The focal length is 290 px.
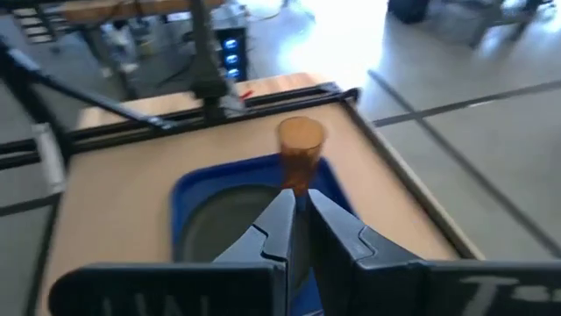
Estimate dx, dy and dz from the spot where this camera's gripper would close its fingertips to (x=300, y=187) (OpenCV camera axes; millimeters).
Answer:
(36, 41, 490)

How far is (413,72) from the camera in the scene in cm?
288.9

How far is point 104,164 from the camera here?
0.71m

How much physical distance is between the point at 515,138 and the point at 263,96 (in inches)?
89.88

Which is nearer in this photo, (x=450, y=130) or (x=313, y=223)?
(x=313, y=223)

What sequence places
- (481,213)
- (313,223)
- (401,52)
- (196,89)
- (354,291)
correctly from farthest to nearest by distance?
1. (401,52)
2. (481,213)
3. (196,89)
4. (313,223)
5. (354,291)

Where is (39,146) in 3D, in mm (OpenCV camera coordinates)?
(-554, -29, 659)

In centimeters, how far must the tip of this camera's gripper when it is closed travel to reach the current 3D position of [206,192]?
56.3

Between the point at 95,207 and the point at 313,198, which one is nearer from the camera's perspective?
the point at 313,198

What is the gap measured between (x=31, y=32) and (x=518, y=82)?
12.774 ft

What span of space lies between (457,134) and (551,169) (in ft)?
2.03

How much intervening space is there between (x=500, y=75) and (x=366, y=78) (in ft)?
4.44

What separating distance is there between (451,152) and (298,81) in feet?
5.45

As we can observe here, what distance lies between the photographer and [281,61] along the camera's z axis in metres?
3.04

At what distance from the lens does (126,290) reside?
0.04 m

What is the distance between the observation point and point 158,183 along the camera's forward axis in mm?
673

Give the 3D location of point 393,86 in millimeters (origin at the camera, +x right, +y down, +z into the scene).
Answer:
(1097, -688, 2712)

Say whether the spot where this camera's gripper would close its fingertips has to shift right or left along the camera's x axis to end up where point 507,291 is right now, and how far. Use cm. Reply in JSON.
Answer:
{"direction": "right", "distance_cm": 1.9}

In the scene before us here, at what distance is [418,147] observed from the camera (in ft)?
6.94

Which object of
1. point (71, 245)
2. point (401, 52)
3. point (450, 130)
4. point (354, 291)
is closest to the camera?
point (354, 291)

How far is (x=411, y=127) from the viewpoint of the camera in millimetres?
2276

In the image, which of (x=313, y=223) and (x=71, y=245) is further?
(x=71, y=245)

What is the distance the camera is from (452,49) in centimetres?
322.7

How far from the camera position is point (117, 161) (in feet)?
2.36

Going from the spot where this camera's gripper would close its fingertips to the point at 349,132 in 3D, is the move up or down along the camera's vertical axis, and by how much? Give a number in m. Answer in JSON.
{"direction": "up", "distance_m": 0.091}

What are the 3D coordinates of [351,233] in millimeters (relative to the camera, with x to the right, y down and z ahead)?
(18, 19, 72)

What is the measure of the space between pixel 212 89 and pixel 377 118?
1.96 m
